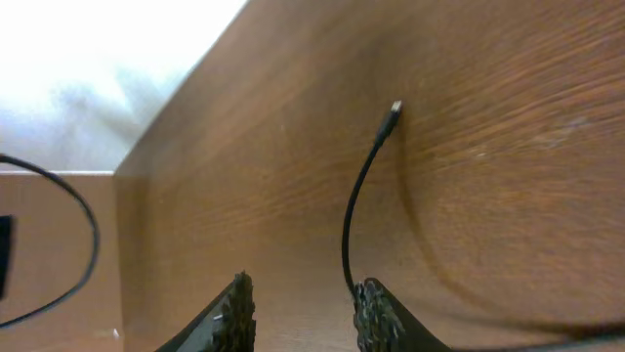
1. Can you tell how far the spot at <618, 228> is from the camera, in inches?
5.4 inches
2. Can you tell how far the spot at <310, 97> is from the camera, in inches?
11.4 inches
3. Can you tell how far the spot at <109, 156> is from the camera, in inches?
30.8 inches
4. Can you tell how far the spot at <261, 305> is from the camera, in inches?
13.3 inches
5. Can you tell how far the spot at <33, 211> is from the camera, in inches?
30.1 inches
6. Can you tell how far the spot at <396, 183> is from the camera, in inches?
8.7 inches
